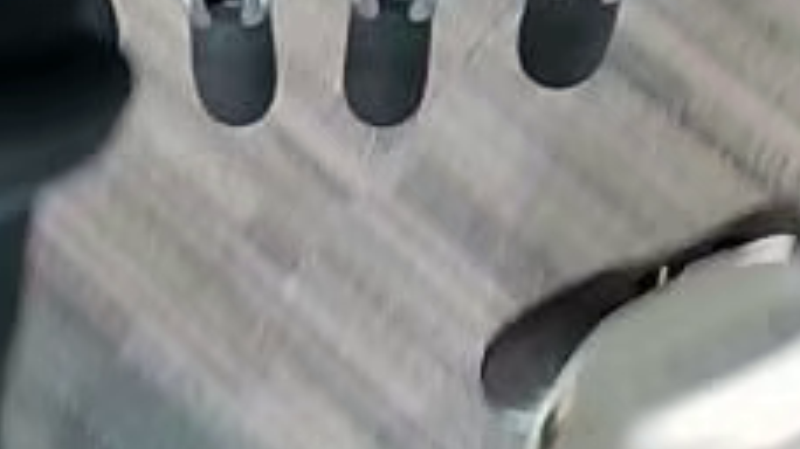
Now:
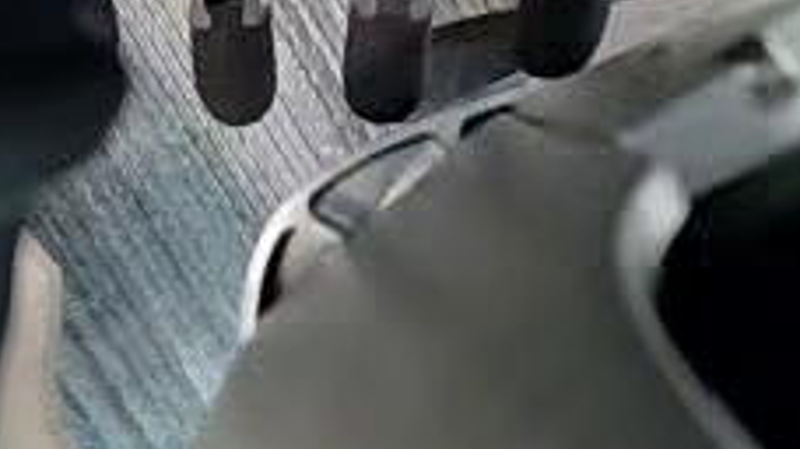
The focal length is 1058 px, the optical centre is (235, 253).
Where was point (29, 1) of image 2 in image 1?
on the gripper
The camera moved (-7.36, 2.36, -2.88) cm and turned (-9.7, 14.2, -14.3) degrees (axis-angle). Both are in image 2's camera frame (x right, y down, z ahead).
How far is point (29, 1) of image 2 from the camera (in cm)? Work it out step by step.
Match in image 1: it moves with the camera, so can't triangulate
Estimated depth ≈ 6.2 cm
